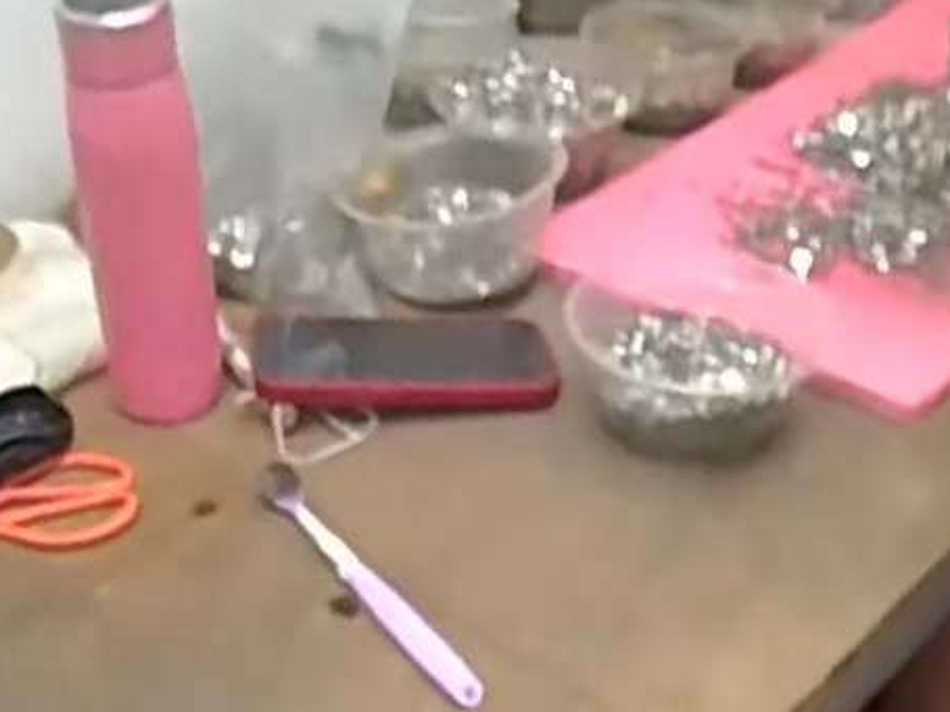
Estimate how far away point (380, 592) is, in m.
0.713
